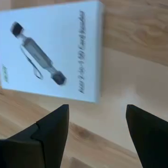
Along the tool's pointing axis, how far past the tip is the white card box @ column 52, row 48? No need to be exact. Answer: 0.05 metres from the fingertips.
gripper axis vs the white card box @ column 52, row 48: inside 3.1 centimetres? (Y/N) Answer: N
